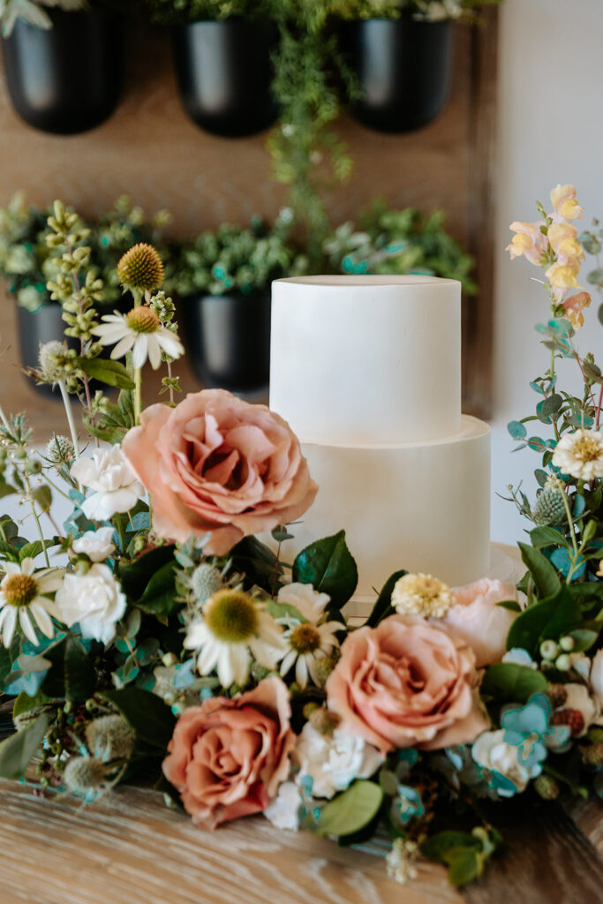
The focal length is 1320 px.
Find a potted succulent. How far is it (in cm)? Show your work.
Pixel: (232, 301)
Endpoints: (220, 386), (241, 227)
Span in the image = sqrt((241 - 220)**2 + (386 - 227)**2) = 160 px
Actual span ~ 20.2 cm
Depth = focal length * actual span / span in the image = 1320 * 20.2 / 160 = 166.7 cm
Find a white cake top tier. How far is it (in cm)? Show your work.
Pixel: (366, 357)
Endpoints: (272, 348), (460, 366)
Span in the image = sqrt((460 - 272)**2 + (366 - 348)**2) = 189 px
Actual span ~ 13.5 cm
Depth = focal length * actual span / span in the image = 1320 * 13.5 / 189 = 94.3 cm
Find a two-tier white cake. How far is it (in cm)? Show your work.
Pixel: (384, 422)
Endpoints: (338, 278), (444, 579)
Span in the image = sqrt((444 - 338)**2 + (579 - 278)**2) = 319 px
Actual span ~ 22.8 cm
Depth = focal length * actual span / span in the image = 1320 * 22.8 / 319 = 94.3 cm
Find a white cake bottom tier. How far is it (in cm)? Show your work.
Pixel: (403, 505)
Endpoints: (291, 527), (488, 501)
Span in the image = sqrt((488 - 291)**2 + (527 - 501)**2) = 199 px
Actual span ~ 14.1 cm
Depth = focal length * actual span / span in the image = 1320 * 14.1 / 199 = 93.5 cm
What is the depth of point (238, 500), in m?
0.80
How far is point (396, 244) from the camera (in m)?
1.71
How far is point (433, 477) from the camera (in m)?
0.94
